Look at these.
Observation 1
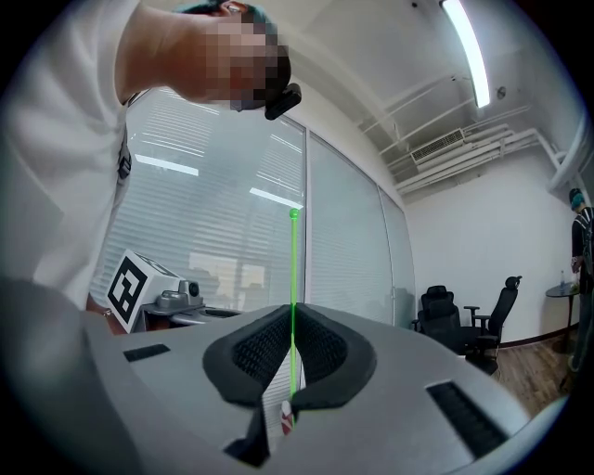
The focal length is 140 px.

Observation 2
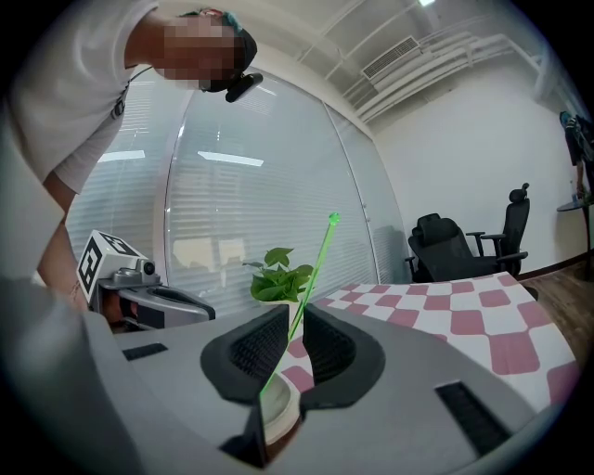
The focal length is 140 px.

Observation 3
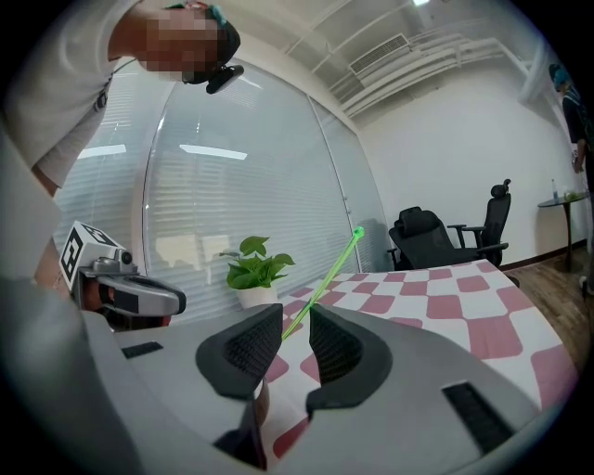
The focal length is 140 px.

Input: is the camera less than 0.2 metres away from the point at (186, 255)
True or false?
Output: false
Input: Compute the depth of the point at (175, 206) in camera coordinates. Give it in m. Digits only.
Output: 0.34
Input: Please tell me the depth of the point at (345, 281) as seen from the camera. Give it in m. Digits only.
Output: 0.49
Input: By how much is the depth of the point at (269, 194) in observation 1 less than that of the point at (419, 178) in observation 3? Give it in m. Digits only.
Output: 0.81
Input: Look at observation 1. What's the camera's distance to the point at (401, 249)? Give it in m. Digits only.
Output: 1.53
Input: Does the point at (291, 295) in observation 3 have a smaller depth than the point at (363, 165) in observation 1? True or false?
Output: true
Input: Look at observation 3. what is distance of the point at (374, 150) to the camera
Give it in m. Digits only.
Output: 1.79
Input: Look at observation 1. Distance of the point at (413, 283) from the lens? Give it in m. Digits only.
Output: 1.66
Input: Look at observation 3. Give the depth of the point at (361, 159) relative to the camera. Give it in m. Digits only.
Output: 1.55
